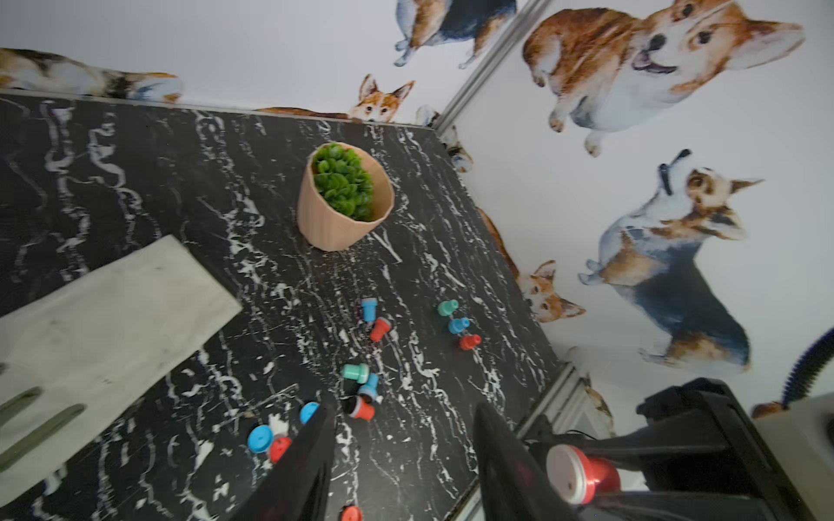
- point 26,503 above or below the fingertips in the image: below
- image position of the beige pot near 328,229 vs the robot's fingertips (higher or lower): higher
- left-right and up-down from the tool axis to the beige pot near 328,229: left 11.5 centimetres and down 7.3 centimetres
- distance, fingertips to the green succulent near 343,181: 36.5 centimetres
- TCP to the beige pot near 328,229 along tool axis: 33.4 centimetres
